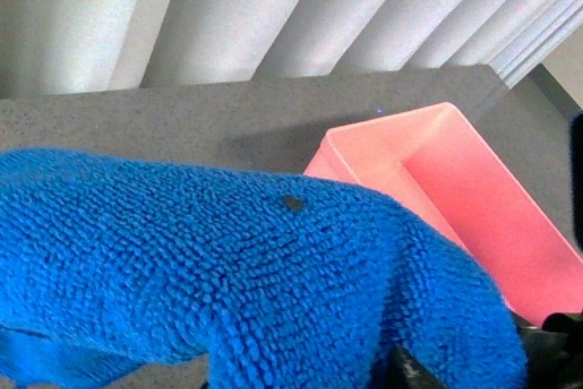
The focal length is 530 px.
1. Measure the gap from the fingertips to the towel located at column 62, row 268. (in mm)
Approx. 49 mm.
